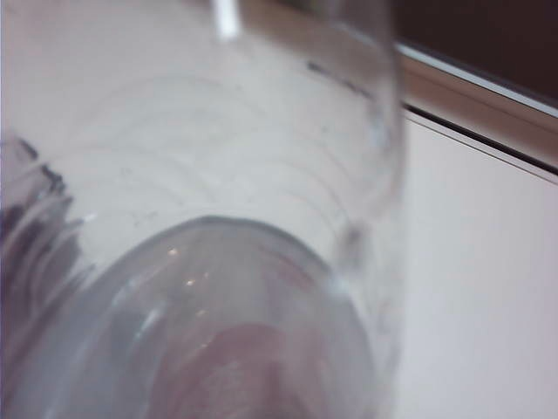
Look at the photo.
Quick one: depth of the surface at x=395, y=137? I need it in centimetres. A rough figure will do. Somewhere near 39 centimetres.
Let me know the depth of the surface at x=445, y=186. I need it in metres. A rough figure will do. 0.34 metres, roughly.
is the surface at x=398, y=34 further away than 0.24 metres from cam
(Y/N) Y.
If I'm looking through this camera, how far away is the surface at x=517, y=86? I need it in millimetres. I'd say 487 millimetres.
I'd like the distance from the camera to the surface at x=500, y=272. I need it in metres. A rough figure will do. 0.28 metres or so.
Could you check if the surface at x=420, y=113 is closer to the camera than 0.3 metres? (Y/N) N.
